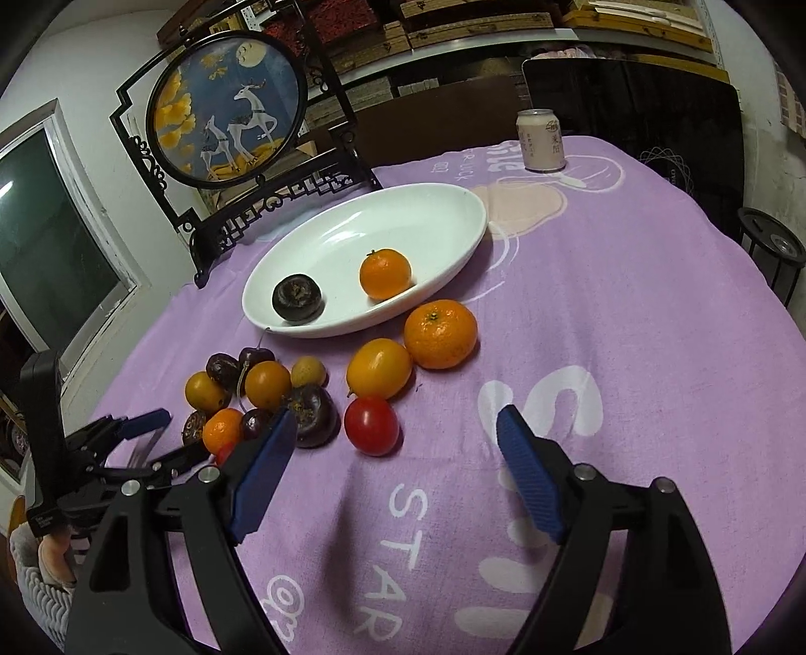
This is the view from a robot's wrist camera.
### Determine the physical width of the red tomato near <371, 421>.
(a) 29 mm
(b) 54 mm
(a)

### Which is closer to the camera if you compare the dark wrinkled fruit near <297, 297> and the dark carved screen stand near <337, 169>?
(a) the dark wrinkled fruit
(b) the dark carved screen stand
(a)

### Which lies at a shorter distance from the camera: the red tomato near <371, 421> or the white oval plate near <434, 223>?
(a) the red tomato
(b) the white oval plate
(a)

